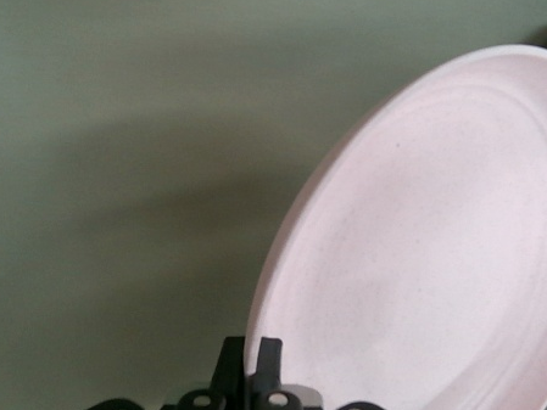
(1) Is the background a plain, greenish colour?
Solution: Yes, it's a plain grey-green.
(2) The pink plate @ (459, 263) closer than 0.08 m to the lens? Return a boolean.
Solution: false
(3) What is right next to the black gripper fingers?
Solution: The pale pink plate's edge.
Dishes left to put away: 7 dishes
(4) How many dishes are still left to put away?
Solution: 7 dishes
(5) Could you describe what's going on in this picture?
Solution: A pale pinkish-white plate with faint specks fills much of the right side, tilted up and cut off by the frame. Black gripper fingers are at its lower edge, and behind it is a plain grey-green surface with soft shadows.
(6) Depth-wise, the surface at (523, 162) or the surface at (96, 69): which comes first? Reply in plain English.
Solution: The surface at (523, 162), I think.
